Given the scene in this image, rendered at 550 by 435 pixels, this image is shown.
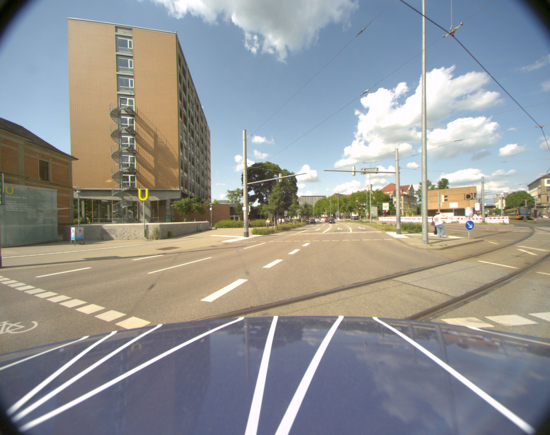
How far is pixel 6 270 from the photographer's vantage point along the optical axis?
7812 millimetres

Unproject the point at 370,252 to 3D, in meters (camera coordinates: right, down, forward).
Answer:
(4.61, 1.60, 9.44)

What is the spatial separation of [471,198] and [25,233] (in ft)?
219

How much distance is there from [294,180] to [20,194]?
51218 millimetres

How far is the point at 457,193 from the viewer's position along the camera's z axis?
4370cm

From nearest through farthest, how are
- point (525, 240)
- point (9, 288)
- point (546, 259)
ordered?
point (9, 288) < point (546, 259) < point (525, 240)

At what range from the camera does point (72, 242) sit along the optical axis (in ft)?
51.6

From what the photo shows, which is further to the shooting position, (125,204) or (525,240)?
(125,204)

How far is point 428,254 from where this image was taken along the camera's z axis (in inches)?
329

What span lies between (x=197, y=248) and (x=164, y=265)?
5354 mm

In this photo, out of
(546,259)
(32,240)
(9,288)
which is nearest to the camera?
(9,288)

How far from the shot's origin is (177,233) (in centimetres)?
1995

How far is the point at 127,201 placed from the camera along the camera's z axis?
35057mm

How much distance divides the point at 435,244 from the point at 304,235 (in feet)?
37.8

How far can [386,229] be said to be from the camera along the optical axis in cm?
1962

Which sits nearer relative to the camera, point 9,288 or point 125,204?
point 9,288

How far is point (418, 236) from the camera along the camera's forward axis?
15.5 meters

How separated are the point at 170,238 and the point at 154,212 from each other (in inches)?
1214

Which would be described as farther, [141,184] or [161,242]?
[141,184]

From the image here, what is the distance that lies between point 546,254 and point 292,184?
50.3 meters

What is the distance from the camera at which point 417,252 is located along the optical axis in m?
8.73

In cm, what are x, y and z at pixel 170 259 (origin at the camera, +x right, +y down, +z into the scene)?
(-518, 198, 950)

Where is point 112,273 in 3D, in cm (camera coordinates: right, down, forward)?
(-594, 193, 701)
